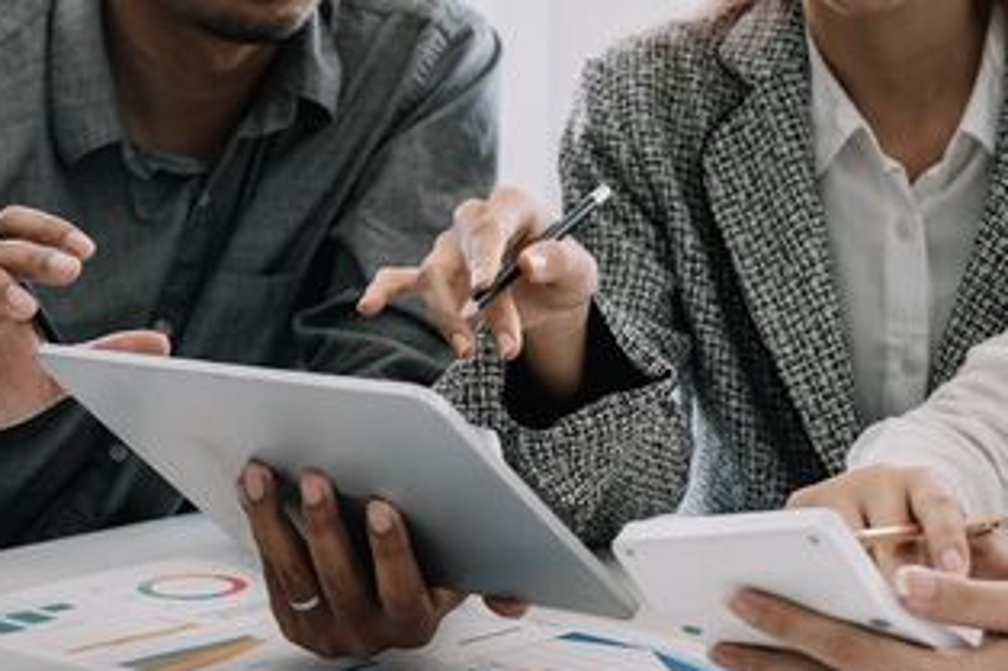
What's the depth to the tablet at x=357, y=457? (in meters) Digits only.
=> 1.273
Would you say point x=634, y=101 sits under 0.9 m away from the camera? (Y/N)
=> N
